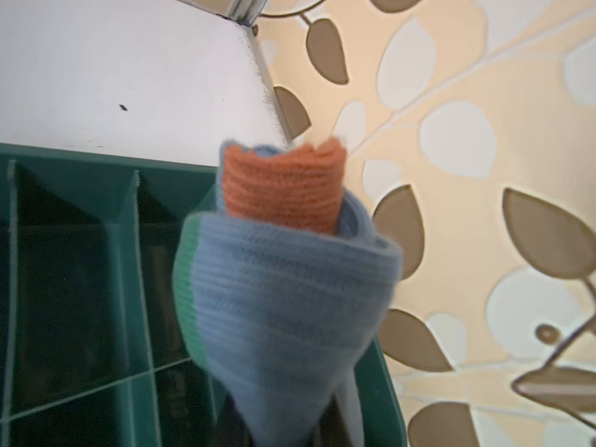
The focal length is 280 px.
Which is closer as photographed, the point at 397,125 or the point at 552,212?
the point at 552,212

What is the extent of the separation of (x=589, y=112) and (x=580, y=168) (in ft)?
0.13

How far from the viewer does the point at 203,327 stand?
6.9 cm

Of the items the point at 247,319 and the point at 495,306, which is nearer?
the point at 247,319

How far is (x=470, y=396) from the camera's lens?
325 millimetres

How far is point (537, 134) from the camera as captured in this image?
25.9 cm

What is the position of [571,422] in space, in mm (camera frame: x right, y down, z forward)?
(237, 163, 272)

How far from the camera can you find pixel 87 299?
0.20m

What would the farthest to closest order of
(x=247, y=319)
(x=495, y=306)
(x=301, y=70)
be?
1. (x=301, y=70)
2. (x=495, y=306)
3. (x=247, y=319)

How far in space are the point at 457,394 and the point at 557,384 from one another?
0.301 ft

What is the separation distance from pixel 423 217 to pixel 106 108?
1.143 feet

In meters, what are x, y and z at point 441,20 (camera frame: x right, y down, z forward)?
(0.146, -0.195, 0.295)

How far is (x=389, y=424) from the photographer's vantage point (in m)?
0.24

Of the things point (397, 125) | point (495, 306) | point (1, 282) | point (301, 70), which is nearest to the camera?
point (1, 282)

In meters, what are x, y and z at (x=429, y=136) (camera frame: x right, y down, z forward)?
(0.141, -0.089, 0.317)

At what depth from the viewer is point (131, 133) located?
0.26 meters

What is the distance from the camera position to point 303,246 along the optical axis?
61mm

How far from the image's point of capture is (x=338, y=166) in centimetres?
6.7

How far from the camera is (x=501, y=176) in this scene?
0.28 meters

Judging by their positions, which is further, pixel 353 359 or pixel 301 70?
pixel 301 70

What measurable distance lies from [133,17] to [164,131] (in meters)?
0.15

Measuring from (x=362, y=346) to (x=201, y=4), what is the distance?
0.57 m

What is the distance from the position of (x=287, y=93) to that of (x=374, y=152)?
7.14 inches
